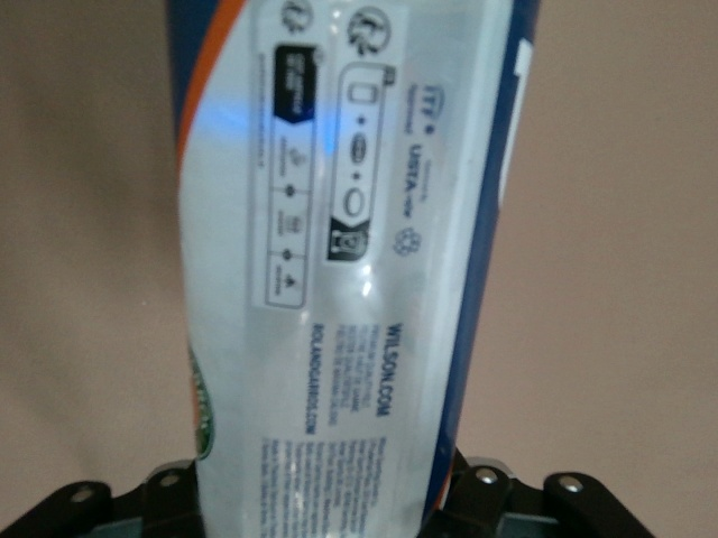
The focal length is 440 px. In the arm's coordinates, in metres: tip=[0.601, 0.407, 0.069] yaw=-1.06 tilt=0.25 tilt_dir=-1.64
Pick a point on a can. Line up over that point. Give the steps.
Can: at (348, 126)
Spot straight below the gripper: (314, 360)
Offset right in the image ~ -0.008 m, ignoring height (the point only appears right of the landing spot because of the viewpoint)
Offset up in the image ~ 0.103 m
Image right, in the arm's axes = (cos(yaw), sin(yaw)) = (cos(-1.06), sin(-1.06)) = (0.489, -0.872)
Image up, in the arm's axes = (-sin(yaw), cos(yaw)) = (0.872, 0.489)
Move = offset right * image right + offset up * image up = -0.008 * (0.489, -0.872) + 0.103 * (0.872, 0.489) = (0.086, 0.057) m
Goal = tip + move = (0.601, 0.407) + (0.086, 0.057) = (0.687, 0.464) m
Length of the move = sqrt(0.086**2 + 0.057**2) = 0.103 m
Lined up already (within 0.02 m)? 0.103 >= 0.02, so no
